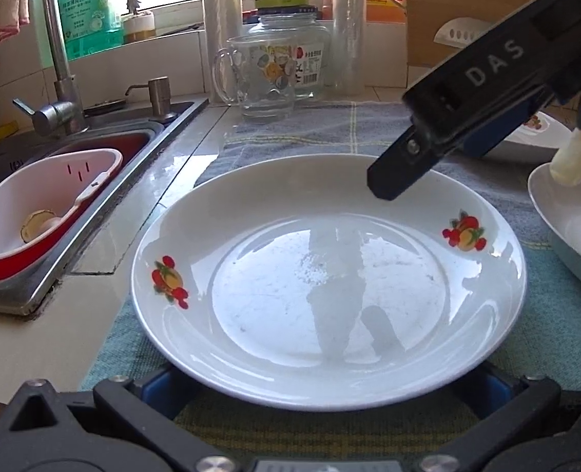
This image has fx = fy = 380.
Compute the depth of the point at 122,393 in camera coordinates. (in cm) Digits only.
8.5

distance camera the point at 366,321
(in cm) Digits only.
16.3

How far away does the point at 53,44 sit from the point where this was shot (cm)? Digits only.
42.5

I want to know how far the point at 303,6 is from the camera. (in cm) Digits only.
42.8

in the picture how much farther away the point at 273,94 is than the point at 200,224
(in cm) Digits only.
18.9

